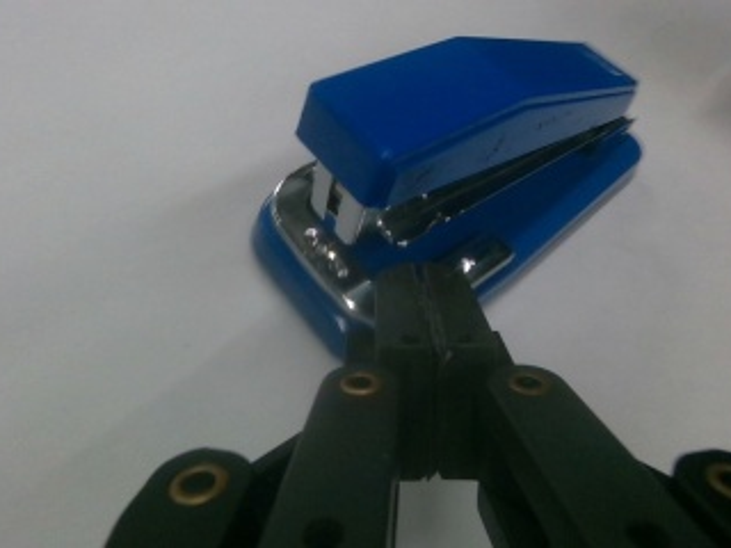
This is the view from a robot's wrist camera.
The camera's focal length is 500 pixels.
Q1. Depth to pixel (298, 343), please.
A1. 0.123 m

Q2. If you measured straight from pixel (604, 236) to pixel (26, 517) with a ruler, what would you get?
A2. 0.165 m

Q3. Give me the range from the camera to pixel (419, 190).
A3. 0.103 m

